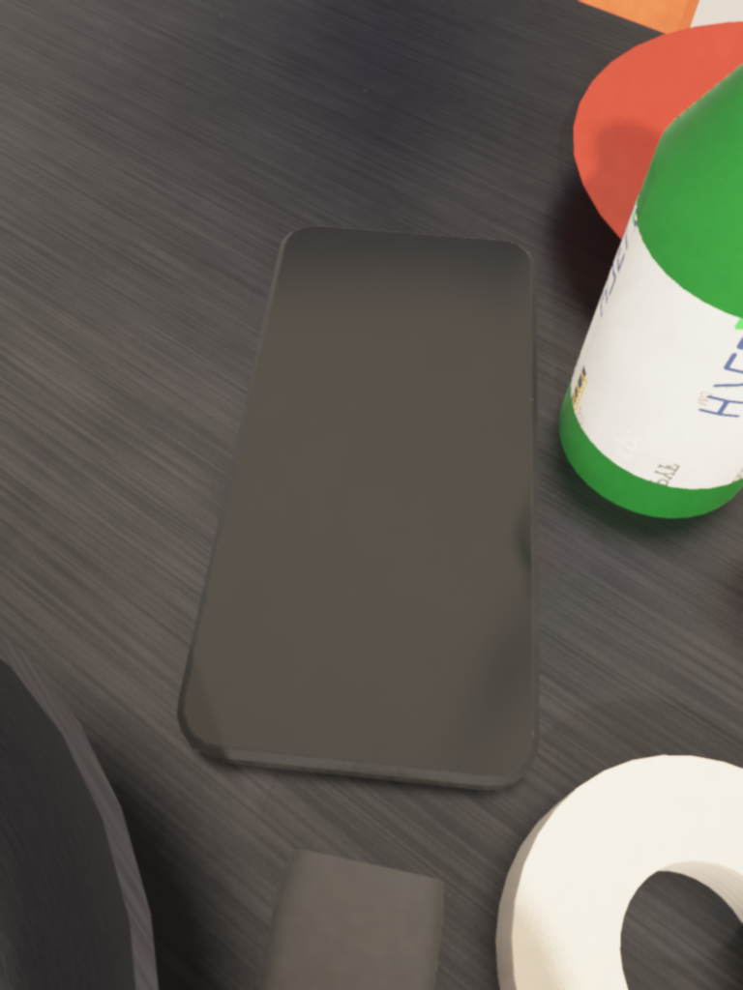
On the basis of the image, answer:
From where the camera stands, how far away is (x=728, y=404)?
6.36 inches

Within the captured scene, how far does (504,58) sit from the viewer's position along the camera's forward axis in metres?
0.304

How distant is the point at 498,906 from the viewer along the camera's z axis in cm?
15.8

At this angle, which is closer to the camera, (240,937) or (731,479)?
(240,937)

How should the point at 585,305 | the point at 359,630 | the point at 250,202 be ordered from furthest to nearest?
the point at 250,202 > the point at 585,305 > the point at 359,630

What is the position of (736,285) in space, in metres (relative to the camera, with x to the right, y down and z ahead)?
(0.064, -0.037, 0.138)

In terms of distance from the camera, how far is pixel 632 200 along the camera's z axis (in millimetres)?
245

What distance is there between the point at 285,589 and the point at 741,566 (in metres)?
0.112

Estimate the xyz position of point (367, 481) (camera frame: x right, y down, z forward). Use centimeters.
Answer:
(-0.1, -0.3, 19.7)

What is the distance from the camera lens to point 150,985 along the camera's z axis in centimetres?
10.9

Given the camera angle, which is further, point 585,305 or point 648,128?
point 648,128

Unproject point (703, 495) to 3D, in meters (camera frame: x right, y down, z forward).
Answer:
(0.081, 0.000, 0.193)

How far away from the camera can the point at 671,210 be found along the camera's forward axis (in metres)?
0.141

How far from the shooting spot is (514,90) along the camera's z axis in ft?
0.963

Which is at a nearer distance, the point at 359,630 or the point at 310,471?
the point at 359,630

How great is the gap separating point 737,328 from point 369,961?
0.438ft

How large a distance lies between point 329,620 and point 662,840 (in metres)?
0.080

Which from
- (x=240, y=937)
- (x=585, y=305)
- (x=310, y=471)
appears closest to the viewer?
(x=240, y=937)

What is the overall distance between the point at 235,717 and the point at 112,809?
4.8 cm

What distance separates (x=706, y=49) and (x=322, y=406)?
0.656 feet

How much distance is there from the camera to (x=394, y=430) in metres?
0.205

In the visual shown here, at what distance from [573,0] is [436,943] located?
344 mm

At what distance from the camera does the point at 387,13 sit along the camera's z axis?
0.318 metres
